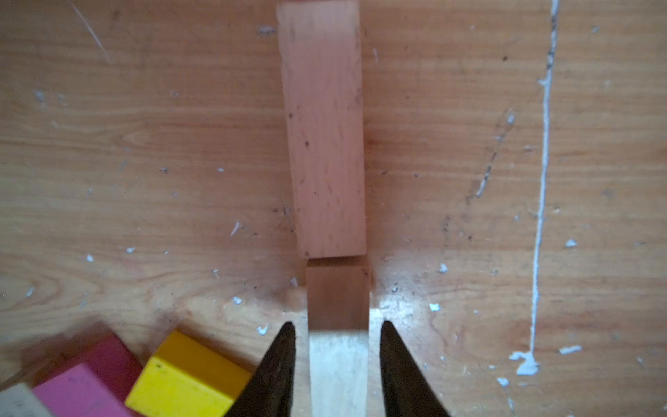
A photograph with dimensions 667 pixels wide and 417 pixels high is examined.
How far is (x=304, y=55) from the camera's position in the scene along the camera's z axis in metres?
0.072

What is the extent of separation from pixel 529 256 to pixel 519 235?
0.035 feet

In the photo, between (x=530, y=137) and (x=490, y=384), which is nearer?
(x=530, y=137)

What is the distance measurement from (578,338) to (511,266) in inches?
2.07

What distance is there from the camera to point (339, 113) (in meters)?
0.075

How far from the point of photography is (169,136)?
8.8 centimetres

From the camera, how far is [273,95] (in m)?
0.086

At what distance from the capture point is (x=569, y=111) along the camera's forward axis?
3.44 inches

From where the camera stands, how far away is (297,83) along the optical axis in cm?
7.3

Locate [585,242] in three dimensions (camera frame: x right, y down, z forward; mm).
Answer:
(105, 17, 99)

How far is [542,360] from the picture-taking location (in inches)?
4.40

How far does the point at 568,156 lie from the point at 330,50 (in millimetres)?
98

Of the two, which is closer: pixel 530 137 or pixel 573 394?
pixel 530 137

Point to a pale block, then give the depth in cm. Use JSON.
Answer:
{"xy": [337, 299], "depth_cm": 8.2}

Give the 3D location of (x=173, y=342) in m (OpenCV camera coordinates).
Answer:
(-0.072, 0.058, 0.102)

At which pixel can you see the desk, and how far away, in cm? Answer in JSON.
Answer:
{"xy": [469, 180], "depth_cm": 9.2}

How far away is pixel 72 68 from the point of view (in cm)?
8.3

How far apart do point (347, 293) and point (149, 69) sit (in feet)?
0.338
